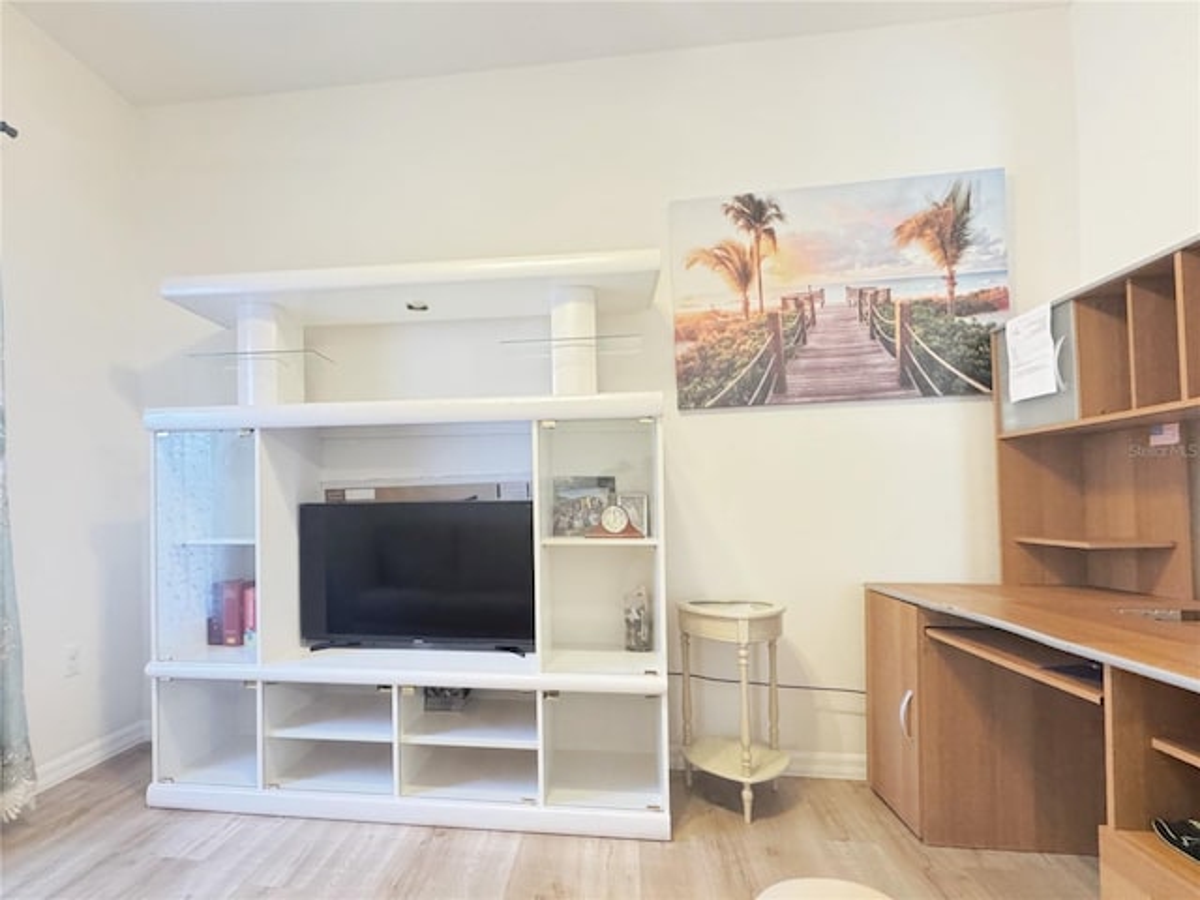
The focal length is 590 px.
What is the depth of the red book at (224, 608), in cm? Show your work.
Opposite edges: (227, 579), (224, 646)
True span: about 27.7 cm
Span in the image = sqrt((227 - 224)^2 + (646 - 579)^2) = 67 px
Depth = focal length * true span / span in the image = 590 * 27.7 / 67 = 243.9 cm
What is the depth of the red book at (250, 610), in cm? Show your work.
Opposite edges: (248, 581), (249, 637)
True span: about 23.4 cm
Span in the image = sqrt((249 - 248)^2 + (637 - 581)^2) = 56 px
Depth = focal length * true span / span in the image = 590 * 23.4 / 56 = 246.5 cm
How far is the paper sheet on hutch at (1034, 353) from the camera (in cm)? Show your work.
Opposite edges: (1030, 310), (1034, 398)
True span: about 30.3 cm
Span in the image = sqrt((1034 - 1030)^2 + (398 - 310)^2) = 88 px
Depth = focal length * true span / span in the image = 590 * 30.3 / 88 = 203.1 cm
